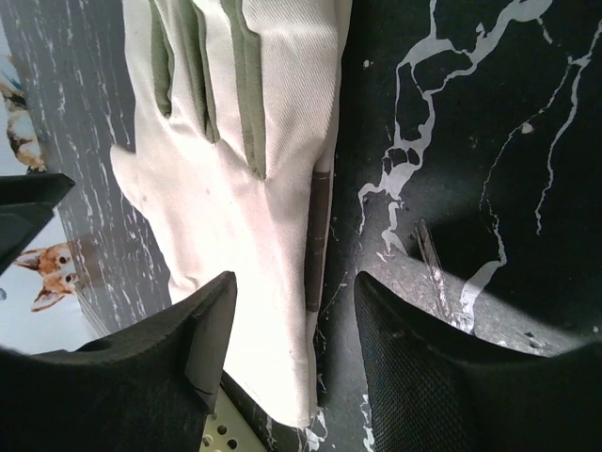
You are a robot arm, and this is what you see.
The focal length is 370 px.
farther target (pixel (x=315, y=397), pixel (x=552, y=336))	pixel (x=315, y=397)
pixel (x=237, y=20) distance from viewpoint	14.1 centimetres
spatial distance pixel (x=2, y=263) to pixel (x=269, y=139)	19.1 centimetres
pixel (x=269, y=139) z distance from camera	15.3 centimetres
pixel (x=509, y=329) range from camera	12.9 centimetres
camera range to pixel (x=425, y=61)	12.2 centimetres
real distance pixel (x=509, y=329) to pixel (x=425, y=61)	9.7 centimetres
